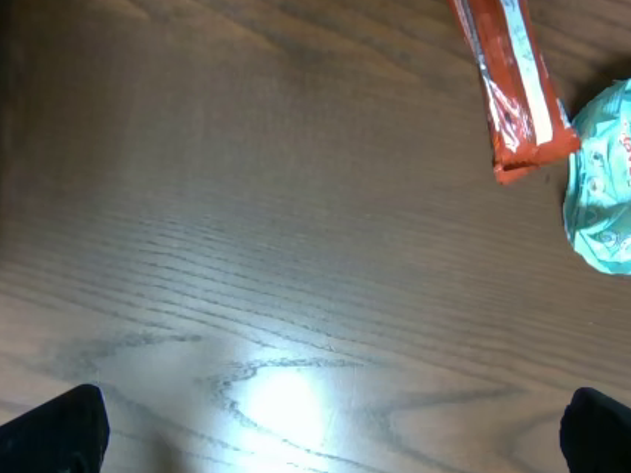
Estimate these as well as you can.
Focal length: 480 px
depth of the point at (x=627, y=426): 0.074 metres
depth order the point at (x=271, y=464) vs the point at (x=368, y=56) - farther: the point at (x=271, y=464)
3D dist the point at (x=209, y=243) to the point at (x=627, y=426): 0.259 metres
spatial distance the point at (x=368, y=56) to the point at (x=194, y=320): 0.197 metres
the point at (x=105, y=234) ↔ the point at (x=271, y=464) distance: 0.194 metres
